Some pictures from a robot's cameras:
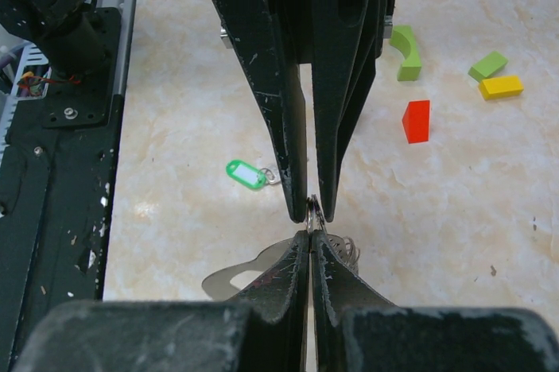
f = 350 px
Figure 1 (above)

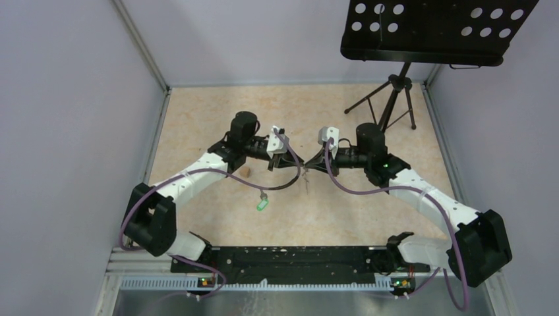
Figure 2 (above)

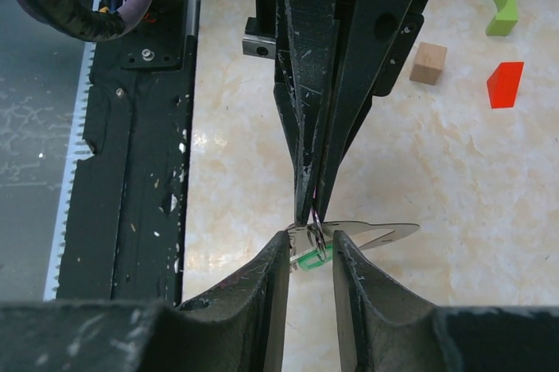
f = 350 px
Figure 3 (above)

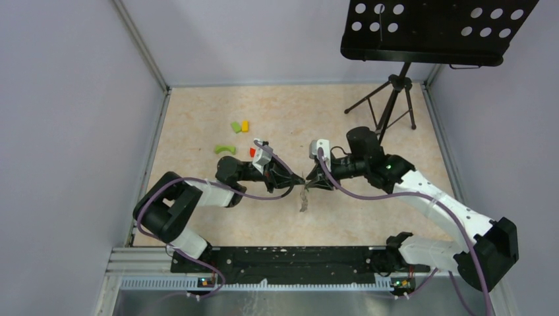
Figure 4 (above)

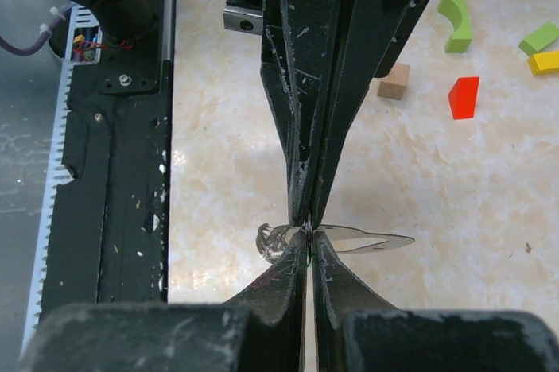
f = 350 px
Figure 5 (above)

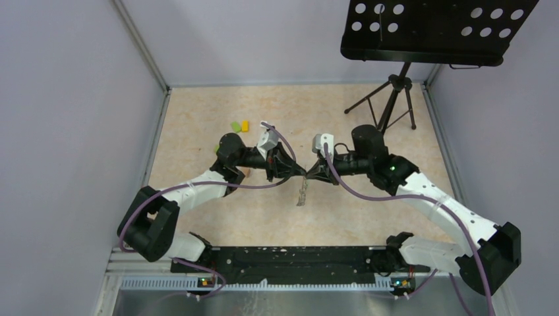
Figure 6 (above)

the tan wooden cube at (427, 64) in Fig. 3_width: 1.2 inches
